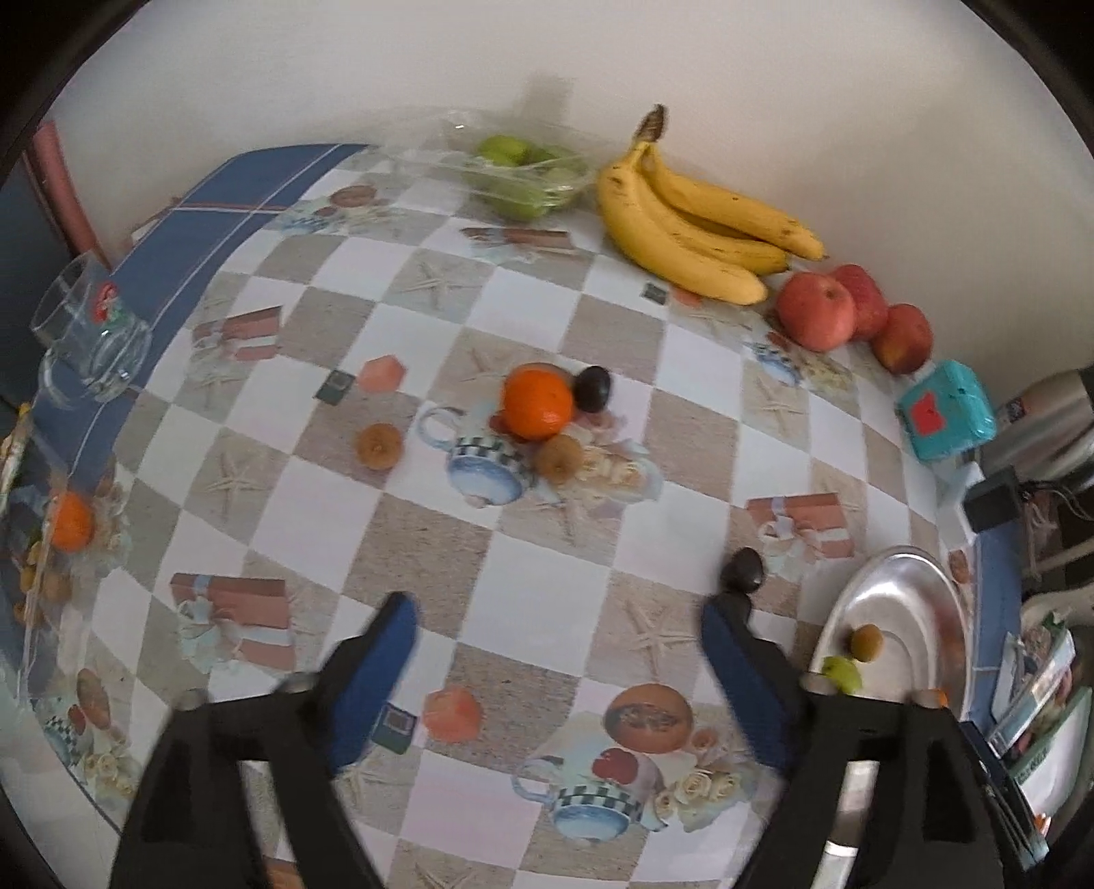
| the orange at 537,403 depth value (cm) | 22.0 |
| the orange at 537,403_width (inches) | 1.5 |
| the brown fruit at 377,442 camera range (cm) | 20.8 |
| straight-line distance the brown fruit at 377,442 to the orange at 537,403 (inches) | 3.5 |
